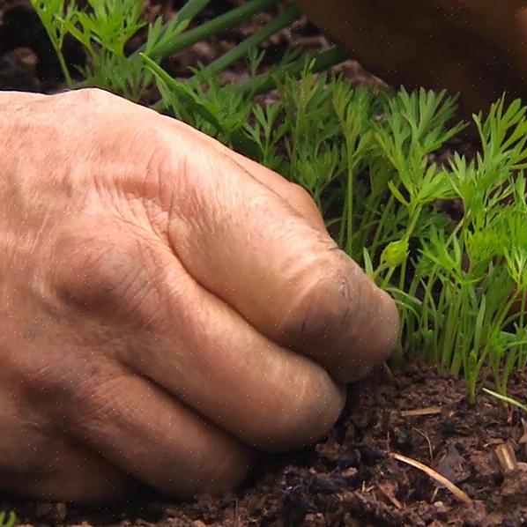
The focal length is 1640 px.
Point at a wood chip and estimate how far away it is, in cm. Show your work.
Pixel: (434, 477)
Endpoints: (390, 452), (471, 501)
Apparent size = √((471 - 390)² + (501 - 452)²) = 95 px
True size ≈ 2.0 cm
Distance from the camera = focal length · true size / apparent size = 1640 · 2.0 / 95 = 34.5 cm
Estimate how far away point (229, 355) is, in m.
0.33
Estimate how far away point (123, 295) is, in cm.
33.1
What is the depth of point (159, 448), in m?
0.34
